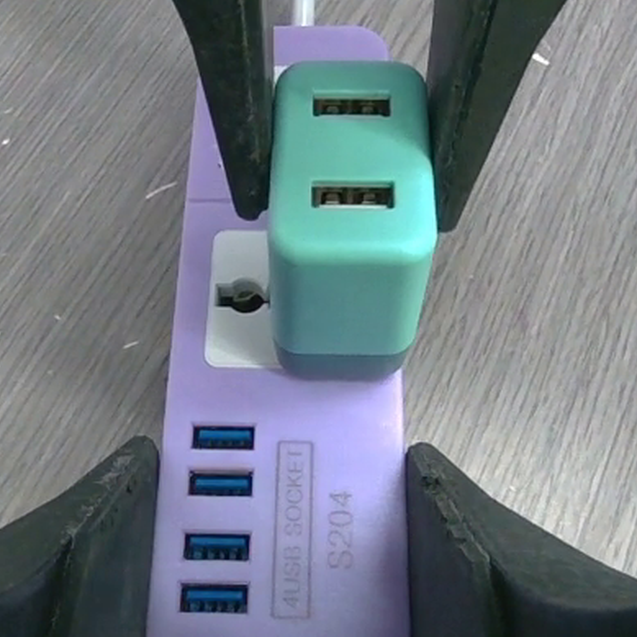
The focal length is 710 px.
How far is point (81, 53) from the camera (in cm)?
22.1
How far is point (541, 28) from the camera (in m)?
0.09
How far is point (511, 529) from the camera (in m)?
0.10
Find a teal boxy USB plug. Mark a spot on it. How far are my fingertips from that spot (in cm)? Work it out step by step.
Where the fingertips would meet: at (275, 461), depth: about 14.9 cm
Teal boxy USB plug: at (352, 208), depth: about 10.7 cm
Forward = object depth - fingertip depth = 10.7 - 14.9 = -4.2 cm
Right of the fingertips: about 1.2 cm
Down from the fingertips: about -4.3 cm
Distance = sqrt(forward^2 + right^2 + down^2) = sqrt((-4.2)^2 + 1.2^2 + (-4.3)^2) = 6.1 cm
